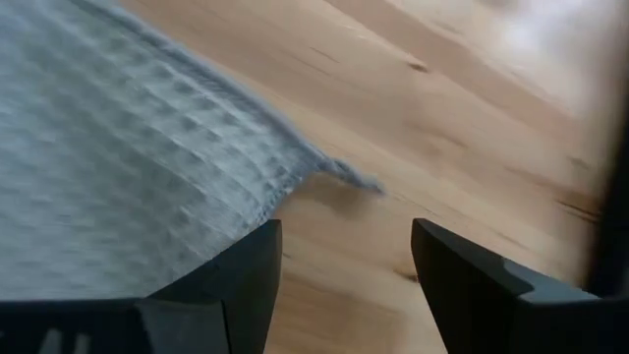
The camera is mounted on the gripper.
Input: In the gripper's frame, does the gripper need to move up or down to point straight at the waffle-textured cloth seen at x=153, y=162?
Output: up
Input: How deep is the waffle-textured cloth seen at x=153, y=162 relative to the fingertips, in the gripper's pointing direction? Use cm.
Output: 0.5 cm
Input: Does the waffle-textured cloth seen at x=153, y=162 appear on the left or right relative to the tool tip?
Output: left
